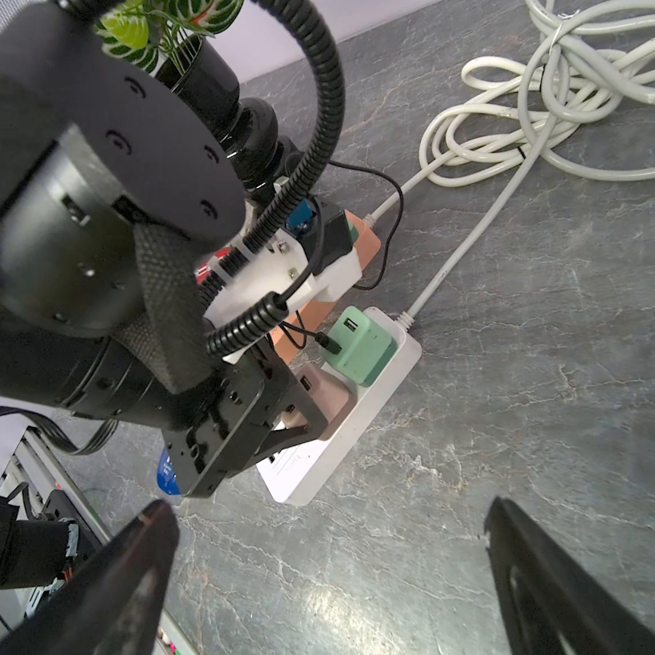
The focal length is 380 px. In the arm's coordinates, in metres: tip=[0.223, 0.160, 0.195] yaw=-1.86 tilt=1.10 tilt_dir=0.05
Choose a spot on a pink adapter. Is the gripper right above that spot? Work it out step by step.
Pink adapter: at (330, 400)
Spot straight below the gripper: (497, 541)
Gap right in the image ≈ -0.076 m
Gap up in the image ≈ 0.077 m
Image right, in the arm's axes = (cos(yaw), sin(yaw)) = (cos(-1.86), sin(-1.86)) = (-0.285, -0.958)
Image up, in the arm's axes = (-sin(yaw), cos(yaw)) = (0.958, -0.285)
Move = gap right · image right + gap up · image up = -0.076 · (-0.285, -0.958) + 0.077 · (0.958, -0.285) = (0.095, 0.051) m
Goal = tip + move = (0.223, 0.160) + (0.095, 0.051) = (0.318, 0.211) m
Distance to move = √(0.095² + 0.051²) = 0.108 m
Lined up (within 0.02 m)? 0.108 ≥ 0.02, so no
